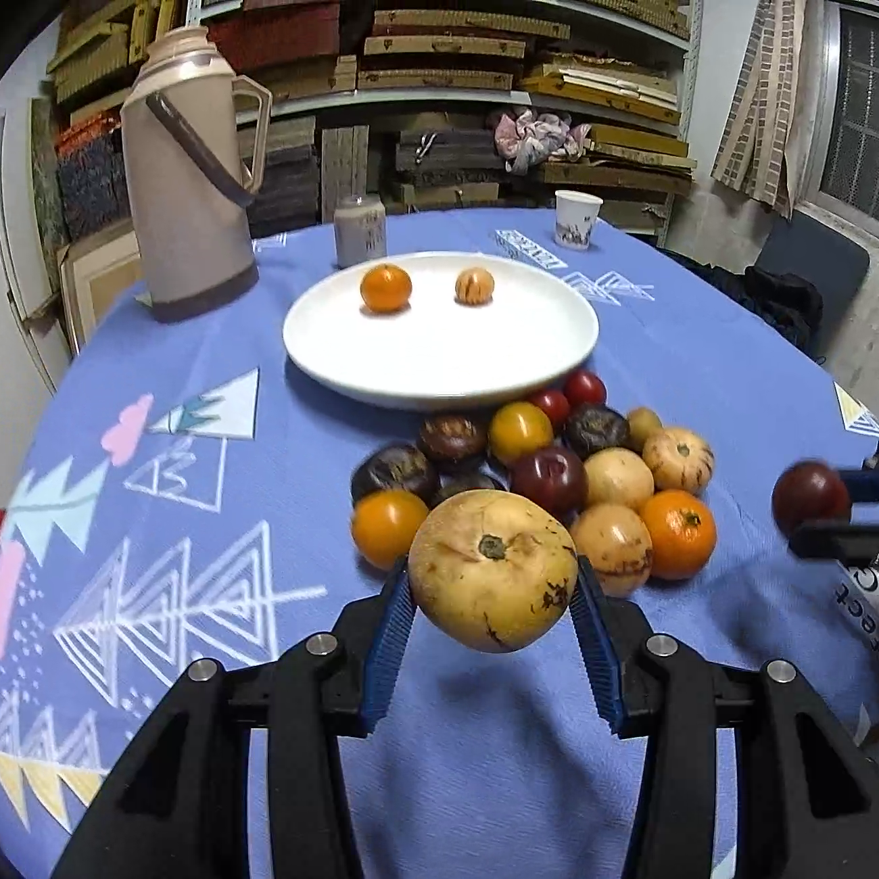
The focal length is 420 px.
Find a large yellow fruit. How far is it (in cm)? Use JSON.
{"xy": [493, 573], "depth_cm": 9.6}
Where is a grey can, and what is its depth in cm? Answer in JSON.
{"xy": [359, 230], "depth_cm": 42.3}
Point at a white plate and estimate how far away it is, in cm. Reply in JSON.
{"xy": [440, 358], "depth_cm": 31.7}
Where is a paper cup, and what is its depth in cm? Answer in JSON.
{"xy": [577, 218], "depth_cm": 53.2}
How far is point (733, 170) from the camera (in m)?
1.13
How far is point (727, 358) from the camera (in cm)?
37.7
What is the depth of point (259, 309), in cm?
38.8
